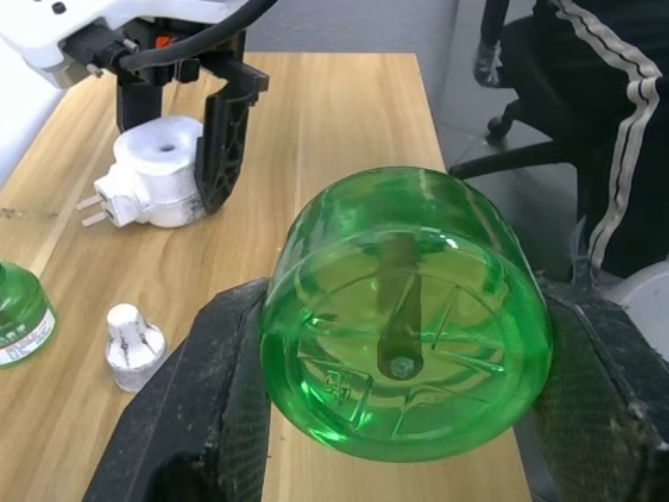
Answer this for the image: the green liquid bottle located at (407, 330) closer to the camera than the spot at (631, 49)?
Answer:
yes
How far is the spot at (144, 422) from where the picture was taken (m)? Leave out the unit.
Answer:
0.062
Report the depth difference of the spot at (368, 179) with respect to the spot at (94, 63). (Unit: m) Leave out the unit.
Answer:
-0.139
